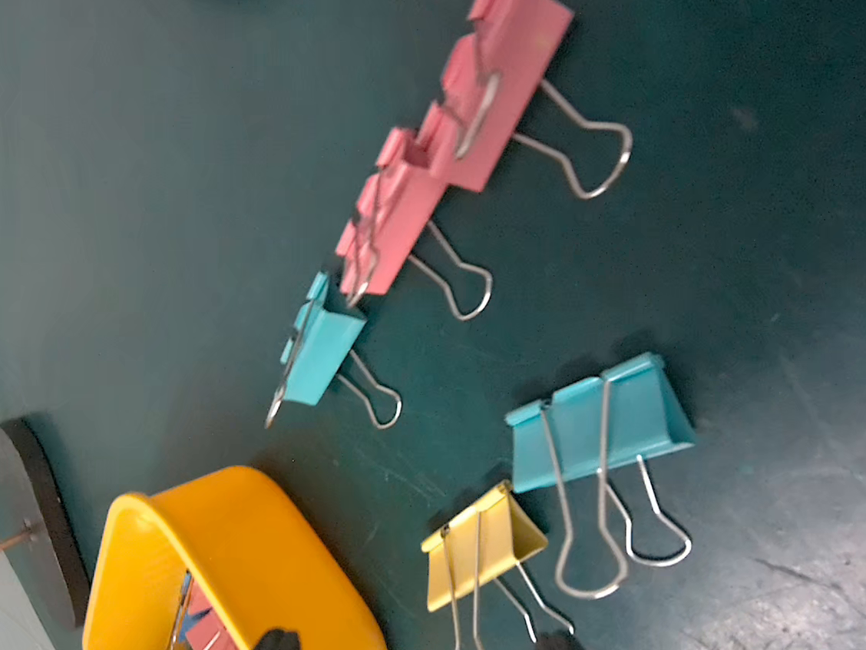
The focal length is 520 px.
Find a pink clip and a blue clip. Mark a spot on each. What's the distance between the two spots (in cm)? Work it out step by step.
Pink clip: pixel (489, 83), depth: about 14.7 cm
Blue clip: pixel (612, 422), depth: about 15.0 cm
Gap in the image plane: about 9.7 cm
Depth gap = 15.0 - 14.7 = 0.3 cm
Distance = sqrt(gap in the image plane^2 + depth gap^2) = sqrt(9.7^2 + 0.3^2) = 9.7 cm
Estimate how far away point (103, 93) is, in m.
0.294
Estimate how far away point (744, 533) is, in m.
0.147
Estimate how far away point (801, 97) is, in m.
0.118
